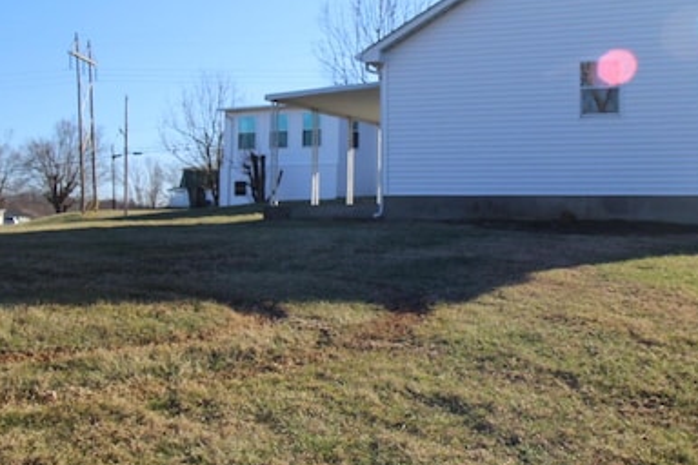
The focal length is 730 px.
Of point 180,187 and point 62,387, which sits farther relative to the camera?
point 180,187

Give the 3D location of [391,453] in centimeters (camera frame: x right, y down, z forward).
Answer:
(23, 116, 394)

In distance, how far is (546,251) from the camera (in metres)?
9.77

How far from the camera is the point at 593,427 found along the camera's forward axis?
4.30 meters

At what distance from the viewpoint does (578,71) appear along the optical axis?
530 inches

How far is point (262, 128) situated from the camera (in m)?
31.7

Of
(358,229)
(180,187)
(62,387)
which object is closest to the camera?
(62,387)

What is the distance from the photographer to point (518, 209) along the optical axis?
14.0 meters

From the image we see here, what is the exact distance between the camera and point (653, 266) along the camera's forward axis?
8.69 m

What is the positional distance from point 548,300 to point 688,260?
3.30 m

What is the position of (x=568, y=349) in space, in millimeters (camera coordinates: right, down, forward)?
(1644, 874, 5531)

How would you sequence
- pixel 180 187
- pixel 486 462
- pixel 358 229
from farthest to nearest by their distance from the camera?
pixel 180 187, pixel 358 229, pixel 486 462

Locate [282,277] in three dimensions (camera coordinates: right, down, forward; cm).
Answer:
(-71, 47, 784)

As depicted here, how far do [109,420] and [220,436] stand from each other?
0.66 metres

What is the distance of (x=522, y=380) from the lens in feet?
16.3

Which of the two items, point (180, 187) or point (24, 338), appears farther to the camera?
point (180, 187)

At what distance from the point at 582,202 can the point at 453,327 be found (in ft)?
27.8

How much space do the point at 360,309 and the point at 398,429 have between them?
2.40 metres

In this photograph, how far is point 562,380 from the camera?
4.97 m

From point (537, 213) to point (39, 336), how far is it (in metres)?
10.3

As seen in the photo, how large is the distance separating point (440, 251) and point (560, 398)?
5.09 metres

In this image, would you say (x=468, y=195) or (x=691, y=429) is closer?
(x=691, y=429)

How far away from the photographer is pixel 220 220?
16.8 metres
